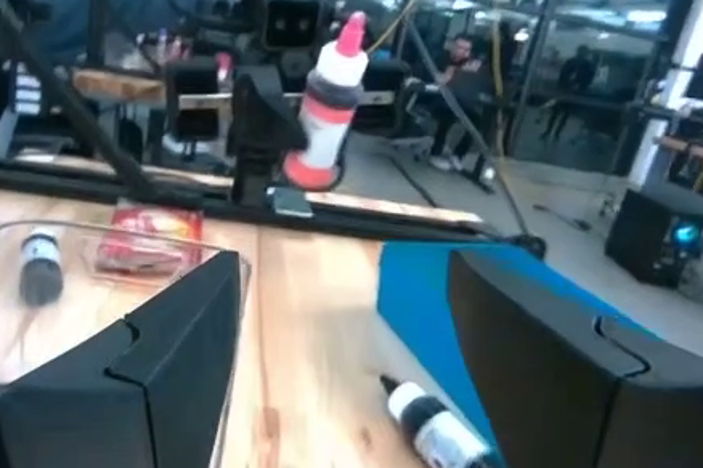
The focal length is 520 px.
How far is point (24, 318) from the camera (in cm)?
42.0
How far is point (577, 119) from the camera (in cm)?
475.7
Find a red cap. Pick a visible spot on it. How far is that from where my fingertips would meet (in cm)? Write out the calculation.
Where the fingertips would meet: at (358, 278), depth ≈ 10.9 cm
Red cap: at (350, 39), depth ≈ 29.9 cm
Ahead = object depth - fingertip depth = 29.9 - 10.9 = 19.0 cm
Right of the fingertips ≈ 1.4 cm
Down from the fingertips ≈ -10.5 cm
Distance = √(ahead² + right² + down²) = √(19.0² + 1.4² + (-10.5)²) = 21.8 cm
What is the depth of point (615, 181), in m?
4.769
